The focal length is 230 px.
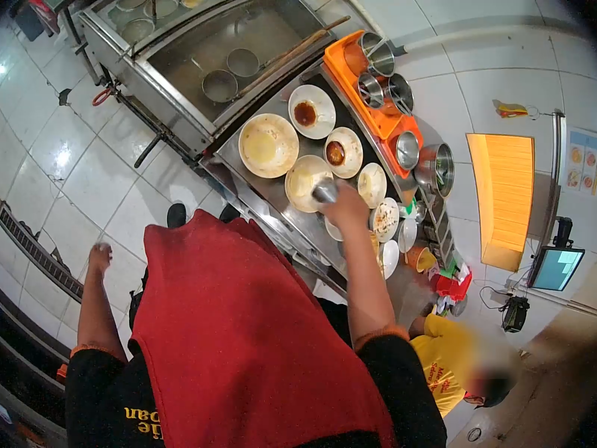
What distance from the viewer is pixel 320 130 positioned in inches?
24.49

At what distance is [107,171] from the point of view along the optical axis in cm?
97.1

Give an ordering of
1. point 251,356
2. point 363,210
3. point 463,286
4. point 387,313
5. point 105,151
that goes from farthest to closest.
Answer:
point 463,286 > point 105,151 > point 363,210 > point 387,313 > point 251,356

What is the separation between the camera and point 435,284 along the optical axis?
5.322ft

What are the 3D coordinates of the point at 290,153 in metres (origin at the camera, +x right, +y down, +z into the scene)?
(-0.021, -0.183, 0.579)

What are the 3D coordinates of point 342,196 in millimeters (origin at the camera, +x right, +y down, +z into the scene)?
(94, -58, 482)

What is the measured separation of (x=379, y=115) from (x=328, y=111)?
170 mm

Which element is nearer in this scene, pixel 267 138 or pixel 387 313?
pixel 387 313

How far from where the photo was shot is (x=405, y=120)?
73.0 centimetres

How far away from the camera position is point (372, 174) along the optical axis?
785mm

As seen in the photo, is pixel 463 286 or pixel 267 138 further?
pixel 463 286

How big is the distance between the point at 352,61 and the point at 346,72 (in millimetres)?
45

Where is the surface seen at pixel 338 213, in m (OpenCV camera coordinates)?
(0.082, -0.021, 0.466)

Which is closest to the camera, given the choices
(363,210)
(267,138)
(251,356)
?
(251,356)

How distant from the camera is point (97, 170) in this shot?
940 mm

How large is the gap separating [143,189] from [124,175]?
0.506 feet

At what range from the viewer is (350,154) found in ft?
2.333

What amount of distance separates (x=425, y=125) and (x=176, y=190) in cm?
131.6

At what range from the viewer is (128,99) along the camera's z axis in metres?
0.657

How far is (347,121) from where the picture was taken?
71.7cm

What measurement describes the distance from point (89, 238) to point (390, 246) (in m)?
1.728

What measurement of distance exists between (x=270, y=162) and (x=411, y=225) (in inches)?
29.18
